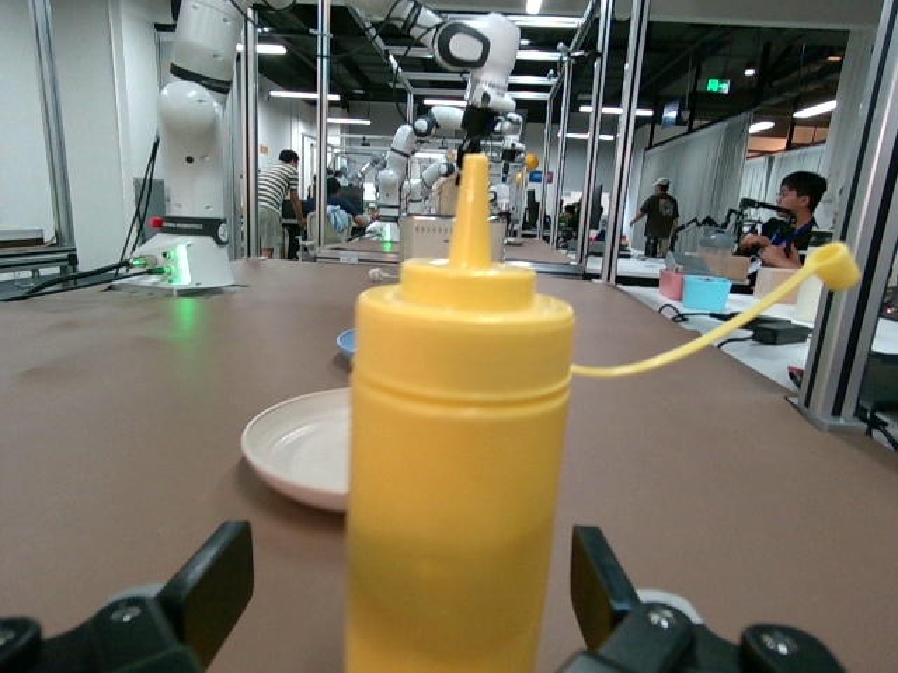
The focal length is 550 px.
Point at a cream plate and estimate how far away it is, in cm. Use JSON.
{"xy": [295, 442], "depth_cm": 41.6}
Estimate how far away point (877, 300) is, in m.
0.537
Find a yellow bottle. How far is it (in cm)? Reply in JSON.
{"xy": [463, 363], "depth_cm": 12.4}
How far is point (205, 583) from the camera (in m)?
0.121
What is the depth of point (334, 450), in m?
0.411
